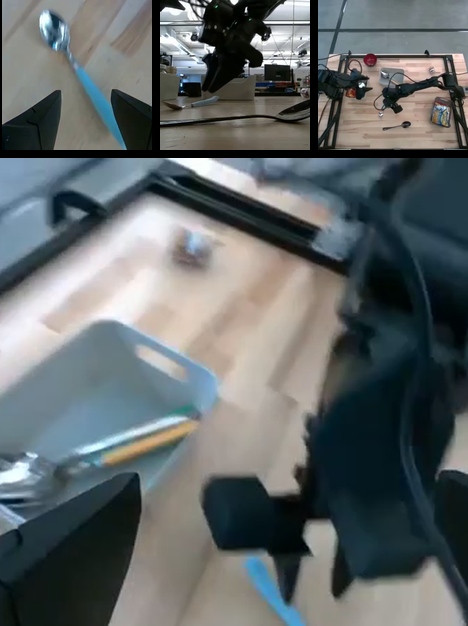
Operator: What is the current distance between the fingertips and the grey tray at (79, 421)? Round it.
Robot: About 0.37 m from the grey tray at (79, 421).
